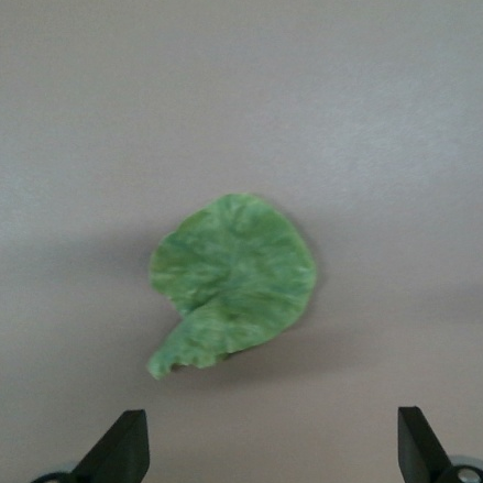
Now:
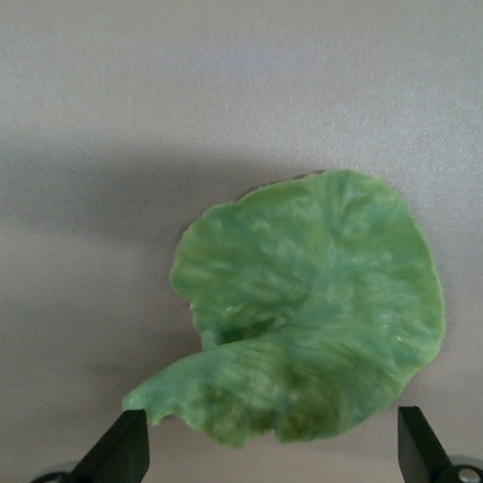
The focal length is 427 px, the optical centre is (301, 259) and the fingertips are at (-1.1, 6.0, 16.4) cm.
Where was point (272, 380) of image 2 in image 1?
[218, 320]
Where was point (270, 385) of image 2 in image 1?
[218, 324]
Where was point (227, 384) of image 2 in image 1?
[197, 332]
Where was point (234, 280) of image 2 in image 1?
[186, 274]
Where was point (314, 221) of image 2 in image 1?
[218, 228]
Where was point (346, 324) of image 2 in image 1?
[255, 280]
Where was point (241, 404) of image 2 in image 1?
[207, 340]
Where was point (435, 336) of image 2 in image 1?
[311, 271]
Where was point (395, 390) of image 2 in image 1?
[297, 310]
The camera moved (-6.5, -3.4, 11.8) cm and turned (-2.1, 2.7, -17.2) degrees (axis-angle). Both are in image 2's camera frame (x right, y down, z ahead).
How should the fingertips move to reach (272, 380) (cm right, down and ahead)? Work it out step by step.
Match in image 1: (218, 320)
Lens distortion: small
Corrected for the turn = (218, 320) rotated by (2.1, -2.7, 17.2) degrees = (185, 274)
Shift in y = 274 − 380 = -106 px
Pixels from centre = 274 − 259 = 15 px
Depth = (focal length × move down − pixels from centre × move ahead) / shift = (427 × (-3.4) − 15 × 11.8) / (-106) = (-1451.8 − 177) / (-106) = -1628.8 / (-106) = 15.4 cm
Right of the camera = (x − centre x) × depth / focal length = (272 − 301) × 15.4 / 427 = -1.0 cm
Down from the camera = (y − centre y) × depth / focal length = (380 − 259) × 15.4 / 427 = 4.4 cm
Offset = (right, down, depth) − fingertips = (-1.0, 4.4, 15.4) − (-1.1, 6.0, 16.4) = (0.1, -1.6, -1.0) cm
Between the fingers? maybe
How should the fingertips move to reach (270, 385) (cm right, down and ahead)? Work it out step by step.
Match in image 1: (218, 324)
Lens distortion: small
Corrected for the turn = (218, 324) rotated by (2.1, -2.7, 17.2) degrees = (184, 278)
Shift in y = 278 − 385 = -107 px
Pixels from centre = 278 − 259 = 19 px
Depth = (focal length × move down − pixels from centre × move ahead) / shift = (427 × (-3.4) − 19 × 11.8) / (-107) = (-1451.8 − 224.2) / (-107) = -1676 / (-107) = 15.7 cm
Right of the camera = (x − centre x) × depth / focal length = (270 − 301) × 15.7 / 427 = -1.1 cm
Down from the camera = (y − centre y) × depth / focal length = (385 − 259) × 15.7 / 427 = 4.6 cm
Offset = (right, down, depth) − fingertips = (-1.1, 4.6, 15.7) − (-1.1, 6.0, 16.4) = (0.0, -1.4, -0.7) cm
Between the fingers? maybe
